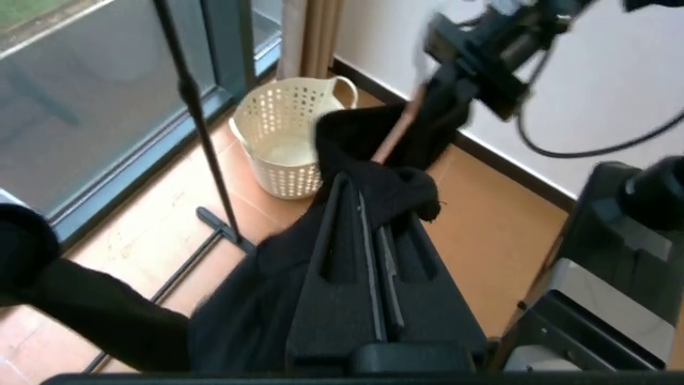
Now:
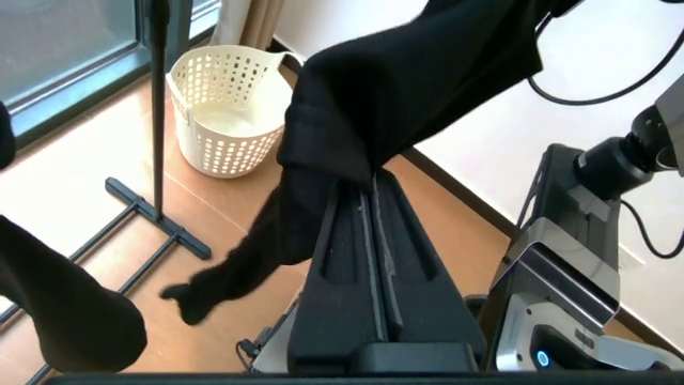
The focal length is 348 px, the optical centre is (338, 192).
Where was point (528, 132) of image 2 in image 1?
[624, 122]
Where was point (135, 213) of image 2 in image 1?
[220, 236]
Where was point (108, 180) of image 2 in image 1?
[198, 209]
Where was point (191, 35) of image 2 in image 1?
[258, 72]
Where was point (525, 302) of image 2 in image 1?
[527, 359]
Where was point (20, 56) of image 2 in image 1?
[132, 116]
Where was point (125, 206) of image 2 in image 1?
[212, 231]
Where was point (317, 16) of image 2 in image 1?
[373, 31]
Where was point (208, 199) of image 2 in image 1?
[280, 220]
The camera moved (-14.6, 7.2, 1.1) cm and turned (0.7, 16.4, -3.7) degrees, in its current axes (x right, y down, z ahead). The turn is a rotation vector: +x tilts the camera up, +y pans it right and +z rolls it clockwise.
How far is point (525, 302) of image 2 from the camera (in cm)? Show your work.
Same point in image 1: (527, 359)
Lens distortion: small
With the camera's turn undone = (527, 359) rotated by (-0.7, -16.4, 3.7) degrees = (404, 355)
Disparity in x = 404 − 525 = -121 px
Pixels from centre = 404 − 338 = 66 px
Depth = (focal length × move right − pixels from centre × move ahead) ÷ disparity = (348 × (-14.6) − 66 × 1.1) ÷ (-121) = (-5080.8 − 72.6) ÷ (-121) = -5153.4 ÷ (-121) = 42.6 cm
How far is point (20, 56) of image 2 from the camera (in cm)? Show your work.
Same point in image 1: (132, 116)
Lens distortion: small
With the camera's turn undone = (132, 116) rotated by (-0.7, -16.4, 3.7) degrees = (-27, 81)
Disparity in x = -27 − 20 = -47 px
Pixels from centre = -27 − 338 = -365 px
Depth = (focal length × move right − pixels from centre × move ahead) ÷ disparity = (348 × (-14.6) − (-365) × 1.1) ÷ (-47) = (-5080.8 − (-401.5)) ÷ (-47) = -4679.3 ÷ (-47) = 99.6 cm
